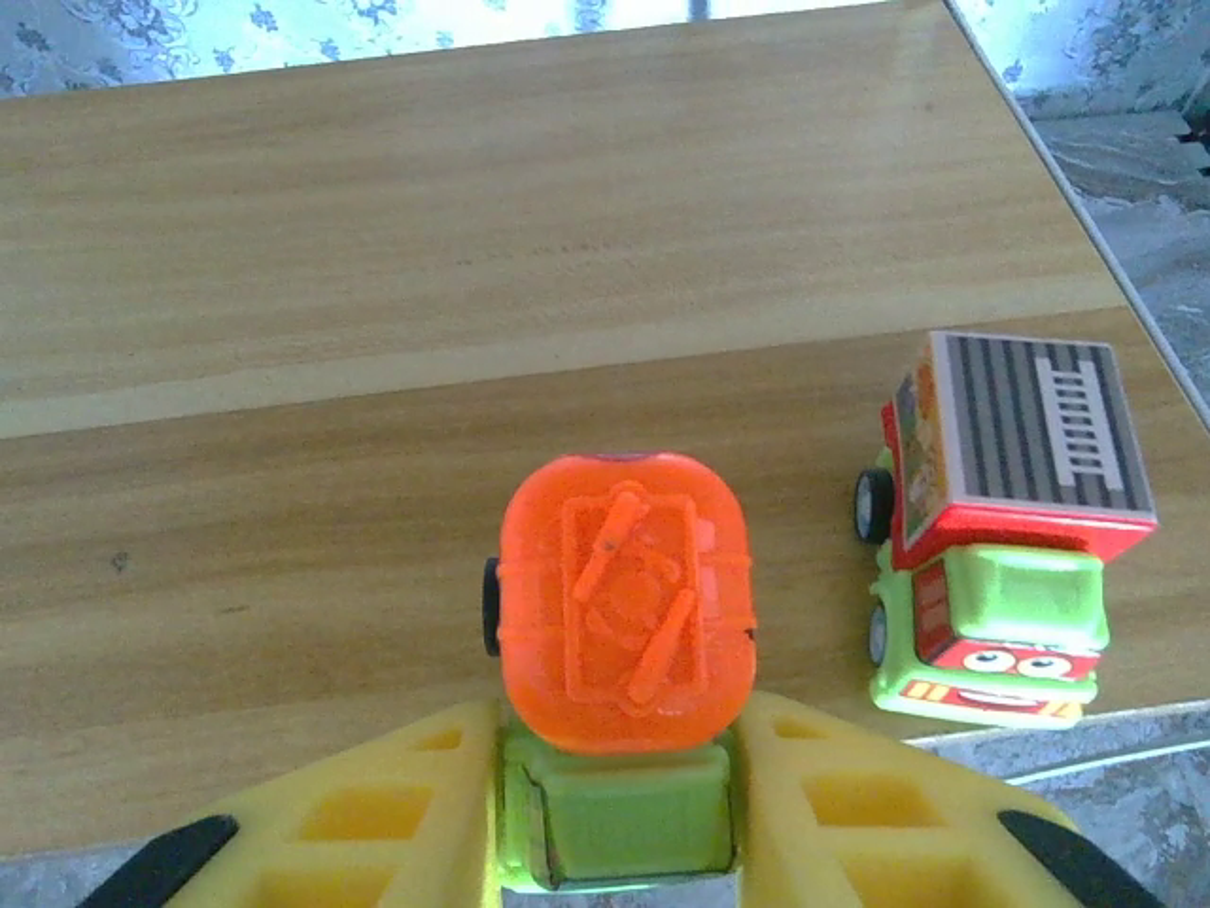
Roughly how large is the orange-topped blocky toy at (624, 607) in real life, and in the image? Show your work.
Real size: about 2.9 cm
Edge pixels: (620, 457), (629, 751)
Size in the image = sqrt((629 - 620)^2 + (751 - 457)^2) = 294 px
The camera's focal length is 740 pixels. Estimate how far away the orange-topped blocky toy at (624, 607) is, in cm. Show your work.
Depth = focal length * real size / size in the image = 740 * 2.9 / 294 = 7.3 cm
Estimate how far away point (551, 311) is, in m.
0.160
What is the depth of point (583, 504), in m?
0.074
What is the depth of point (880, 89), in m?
0.194
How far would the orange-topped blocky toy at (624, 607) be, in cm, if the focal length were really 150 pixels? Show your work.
Depth = focal length * real size / size in the image = 150 * 2.9 / 294 = 1.5 cm
